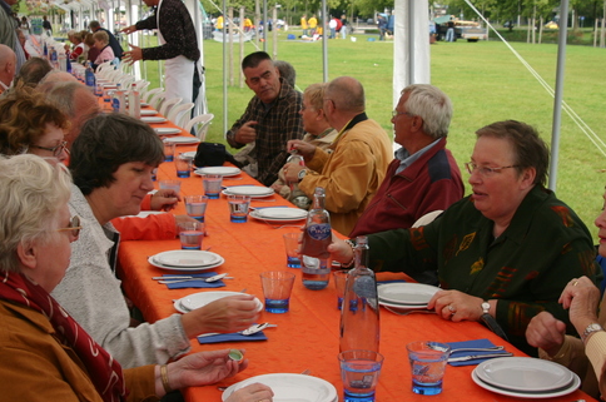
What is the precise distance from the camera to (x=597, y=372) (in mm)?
1811

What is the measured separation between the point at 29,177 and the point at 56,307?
284mm

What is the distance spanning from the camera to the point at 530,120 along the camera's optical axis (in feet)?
47.5

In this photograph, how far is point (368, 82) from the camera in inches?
812

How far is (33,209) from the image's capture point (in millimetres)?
1571

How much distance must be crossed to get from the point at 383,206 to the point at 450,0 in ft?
130

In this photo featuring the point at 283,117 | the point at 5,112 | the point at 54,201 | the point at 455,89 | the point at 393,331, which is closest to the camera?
the point at 54,201

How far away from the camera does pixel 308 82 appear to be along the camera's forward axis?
20.5m

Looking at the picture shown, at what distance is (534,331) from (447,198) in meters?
1.33

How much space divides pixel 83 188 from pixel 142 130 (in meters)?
0.27

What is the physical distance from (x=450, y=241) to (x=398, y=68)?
3647 millimetres

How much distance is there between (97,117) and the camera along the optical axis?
8.09 feet

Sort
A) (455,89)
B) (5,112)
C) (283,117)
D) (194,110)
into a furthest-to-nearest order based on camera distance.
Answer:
(455,89) > (194,110) > (283,117) > (5,112)

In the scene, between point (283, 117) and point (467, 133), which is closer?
point (283, 117)

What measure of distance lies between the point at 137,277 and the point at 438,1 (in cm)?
4585

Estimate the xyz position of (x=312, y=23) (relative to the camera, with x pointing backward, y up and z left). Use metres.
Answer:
(-52.60, 12.62, -0.67)

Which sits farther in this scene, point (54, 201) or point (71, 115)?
point (71, 115)

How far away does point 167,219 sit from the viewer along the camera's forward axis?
3.29m

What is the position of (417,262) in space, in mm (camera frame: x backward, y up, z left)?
(-2917, -241, -451)

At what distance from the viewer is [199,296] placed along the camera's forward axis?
2.45 meters

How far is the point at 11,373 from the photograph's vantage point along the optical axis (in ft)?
4.52

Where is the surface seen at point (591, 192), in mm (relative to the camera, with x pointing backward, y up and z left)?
(-8132, 97, -3175)

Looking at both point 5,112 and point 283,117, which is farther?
point 283,117
